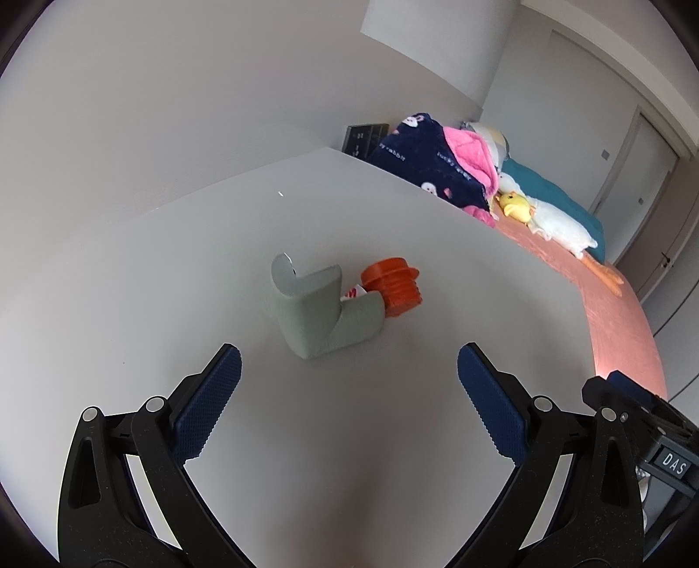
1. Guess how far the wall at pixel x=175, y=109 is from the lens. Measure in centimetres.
17.0 centimetres
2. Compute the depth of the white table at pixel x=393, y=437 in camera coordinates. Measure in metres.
0.132 metres
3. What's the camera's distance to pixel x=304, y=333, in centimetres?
13.8 centimetres
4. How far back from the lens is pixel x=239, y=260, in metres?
0.198 metres
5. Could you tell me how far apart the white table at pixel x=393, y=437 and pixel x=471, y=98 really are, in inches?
74.2 inches
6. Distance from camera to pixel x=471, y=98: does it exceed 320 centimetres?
no
